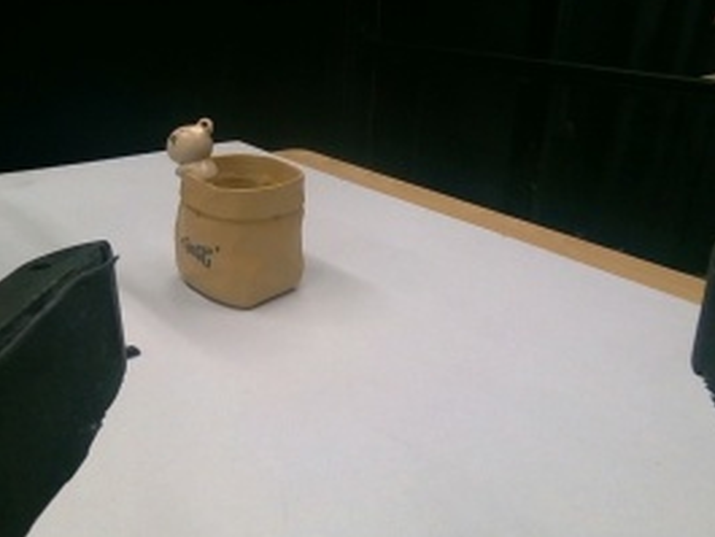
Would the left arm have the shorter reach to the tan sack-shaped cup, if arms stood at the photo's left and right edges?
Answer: yes
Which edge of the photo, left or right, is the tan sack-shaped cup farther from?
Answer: right
